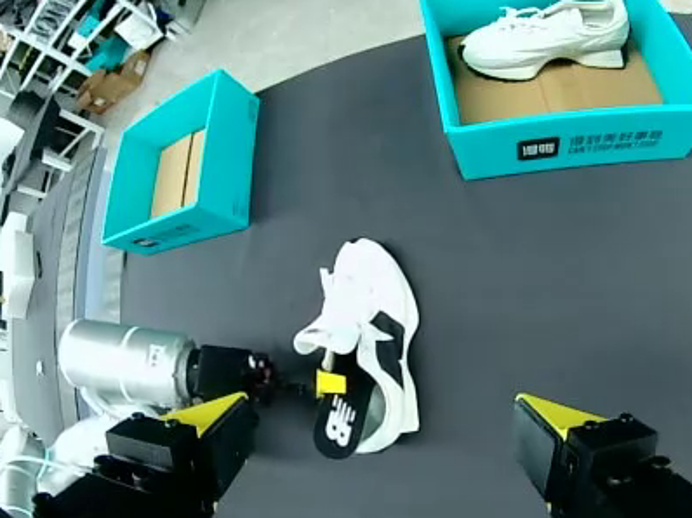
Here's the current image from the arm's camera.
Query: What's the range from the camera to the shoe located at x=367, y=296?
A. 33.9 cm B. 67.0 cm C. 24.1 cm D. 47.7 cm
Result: D
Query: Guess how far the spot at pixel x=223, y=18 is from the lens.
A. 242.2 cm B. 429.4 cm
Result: A
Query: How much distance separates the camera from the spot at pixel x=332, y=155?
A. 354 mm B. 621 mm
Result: B
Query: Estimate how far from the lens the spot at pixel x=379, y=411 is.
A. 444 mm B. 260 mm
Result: A
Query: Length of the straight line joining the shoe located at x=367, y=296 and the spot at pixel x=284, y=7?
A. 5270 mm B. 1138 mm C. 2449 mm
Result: C
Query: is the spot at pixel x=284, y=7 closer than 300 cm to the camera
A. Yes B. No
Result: A
